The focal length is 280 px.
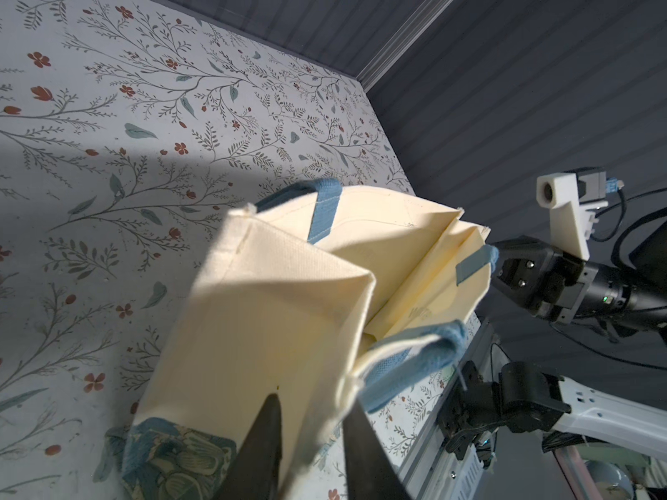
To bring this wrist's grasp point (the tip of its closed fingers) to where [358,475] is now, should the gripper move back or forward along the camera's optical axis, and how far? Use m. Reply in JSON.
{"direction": "back", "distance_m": 0.030}

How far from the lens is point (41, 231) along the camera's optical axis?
0.211 meters

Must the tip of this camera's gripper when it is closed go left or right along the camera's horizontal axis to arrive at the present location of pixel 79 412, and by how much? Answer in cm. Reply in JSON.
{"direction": "left", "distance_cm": 17.9}

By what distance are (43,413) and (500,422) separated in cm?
57.0

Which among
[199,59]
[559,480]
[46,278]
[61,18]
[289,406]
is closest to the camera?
[289,406]

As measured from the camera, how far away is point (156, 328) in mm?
245

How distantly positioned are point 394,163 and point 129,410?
0.721 metres

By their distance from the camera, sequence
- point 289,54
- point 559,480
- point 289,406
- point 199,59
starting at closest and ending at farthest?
point 289,406 < point 199,59 < point 289,54 < point 559,480

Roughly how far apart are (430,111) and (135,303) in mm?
807

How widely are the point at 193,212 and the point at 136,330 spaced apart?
133 millimetres

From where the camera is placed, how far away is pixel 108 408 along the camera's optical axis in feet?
0.666

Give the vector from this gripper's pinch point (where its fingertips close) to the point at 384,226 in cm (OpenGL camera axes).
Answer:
(4.7, 6.8, -13.3)

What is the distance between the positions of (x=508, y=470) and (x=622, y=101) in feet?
2.287

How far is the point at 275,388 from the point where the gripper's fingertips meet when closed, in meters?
0.034

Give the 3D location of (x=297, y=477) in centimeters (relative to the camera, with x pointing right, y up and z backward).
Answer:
(-1.1, -6.4, -8.4)

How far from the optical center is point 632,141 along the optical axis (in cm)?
58.5

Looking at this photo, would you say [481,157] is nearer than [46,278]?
No

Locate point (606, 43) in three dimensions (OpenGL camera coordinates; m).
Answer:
(0.516, 0.369, -0.578)

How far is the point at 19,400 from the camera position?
0.173 metres

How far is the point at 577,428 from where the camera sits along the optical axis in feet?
1.412

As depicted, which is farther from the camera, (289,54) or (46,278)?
(289,54)

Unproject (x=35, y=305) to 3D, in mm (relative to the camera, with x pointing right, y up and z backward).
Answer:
(-226, -39, -194)

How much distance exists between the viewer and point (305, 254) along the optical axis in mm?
106

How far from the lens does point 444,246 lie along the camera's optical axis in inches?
10.63

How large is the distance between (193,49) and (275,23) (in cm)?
24.0

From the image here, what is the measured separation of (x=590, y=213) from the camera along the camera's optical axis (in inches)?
11.71

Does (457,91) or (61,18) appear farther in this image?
(457,91)
